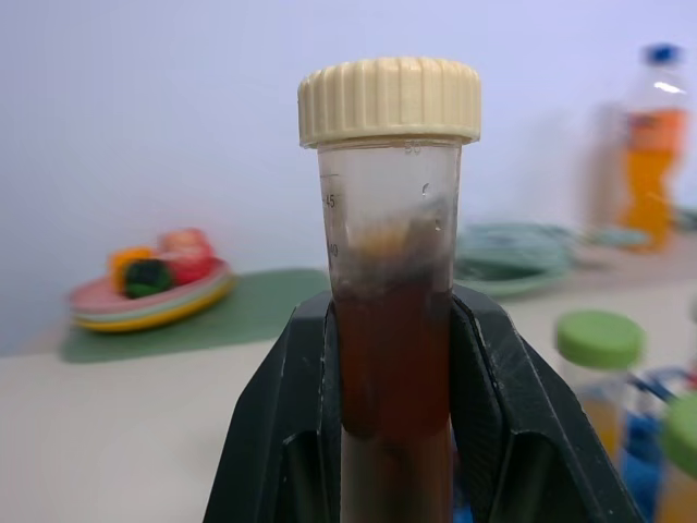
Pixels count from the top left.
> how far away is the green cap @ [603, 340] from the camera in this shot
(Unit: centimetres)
17.3 cm
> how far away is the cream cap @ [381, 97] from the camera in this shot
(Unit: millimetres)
66 mm
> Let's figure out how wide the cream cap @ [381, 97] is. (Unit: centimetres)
1.1 cm
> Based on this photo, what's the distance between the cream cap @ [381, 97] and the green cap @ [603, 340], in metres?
0.156 m
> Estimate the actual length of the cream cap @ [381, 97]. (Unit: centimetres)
3.1 cm
